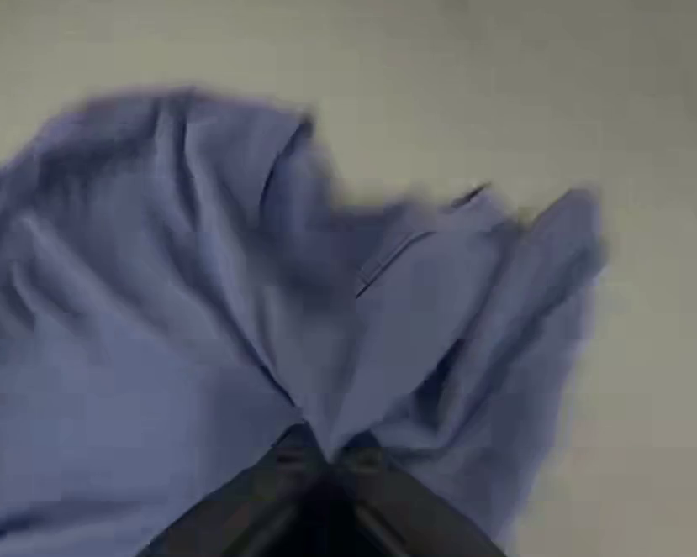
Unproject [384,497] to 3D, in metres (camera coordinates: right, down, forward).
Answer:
(0.007, 0.041, 0.084)

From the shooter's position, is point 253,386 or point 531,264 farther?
point 531,264

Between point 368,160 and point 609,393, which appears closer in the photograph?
point 609,393

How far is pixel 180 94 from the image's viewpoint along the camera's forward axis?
0.28 m

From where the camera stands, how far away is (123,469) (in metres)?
0.18

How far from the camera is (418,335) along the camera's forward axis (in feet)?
0.69

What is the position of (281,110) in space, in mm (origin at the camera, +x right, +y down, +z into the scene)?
(-41, -103, 278)

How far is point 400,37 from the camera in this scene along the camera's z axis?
0.33 meters

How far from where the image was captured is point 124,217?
23.3 cm

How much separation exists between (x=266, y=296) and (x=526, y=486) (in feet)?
0.47

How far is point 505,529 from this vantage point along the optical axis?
182 mm

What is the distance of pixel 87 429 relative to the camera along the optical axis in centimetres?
18.9

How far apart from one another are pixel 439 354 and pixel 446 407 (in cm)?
2.4

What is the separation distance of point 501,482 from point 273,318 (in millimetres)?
123

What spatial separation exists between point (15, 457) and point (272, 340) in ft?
0.45

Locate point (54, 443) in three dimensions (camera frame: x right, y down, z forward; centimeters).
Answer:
(-13.3, 7.9, 18.4)

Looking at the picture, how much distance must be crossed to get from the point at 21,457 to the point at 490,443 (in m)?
0.21

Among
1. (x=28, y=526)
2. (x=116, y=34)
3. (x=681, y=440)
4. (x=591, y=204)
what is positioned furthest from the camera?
(x=116, y=34)

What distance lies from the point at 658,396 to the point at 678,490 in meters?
0.05

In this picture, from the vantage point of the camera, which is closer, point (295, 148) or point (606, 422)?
point (606, 422)

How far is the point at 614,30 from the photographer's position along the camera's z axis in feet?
1.19

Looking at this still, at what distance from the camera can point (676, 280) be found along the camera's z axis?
24.0cm

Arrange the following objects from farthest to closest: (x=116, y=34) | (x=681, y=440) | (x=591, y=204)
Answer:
(x=116, y=34), (x=591, y=204), (x=681, y=440)
